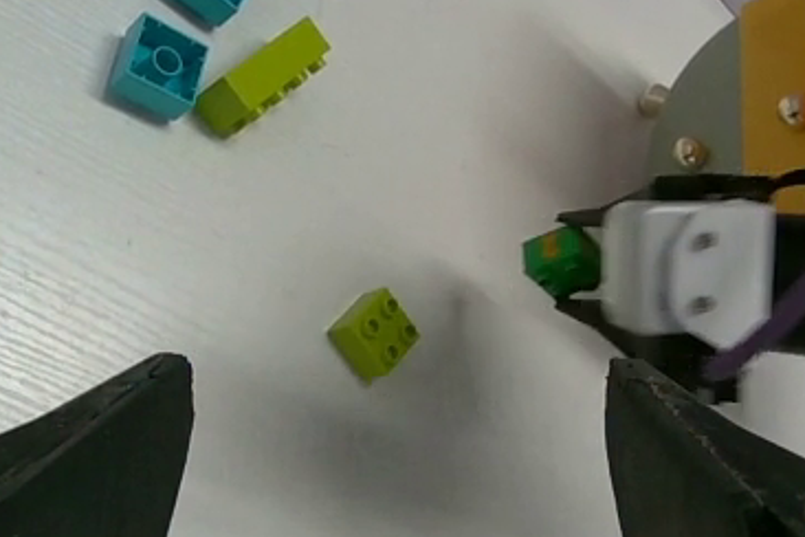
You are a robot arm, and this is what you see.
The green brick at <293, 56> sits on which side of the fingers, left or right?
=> left
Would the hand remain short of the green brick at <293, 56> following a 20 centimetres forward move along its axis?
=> yes
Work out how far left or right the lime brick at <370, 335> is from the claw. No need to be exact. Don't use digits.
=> left by two centimetres
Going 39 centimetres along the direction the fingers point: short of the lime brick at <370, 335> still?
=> no
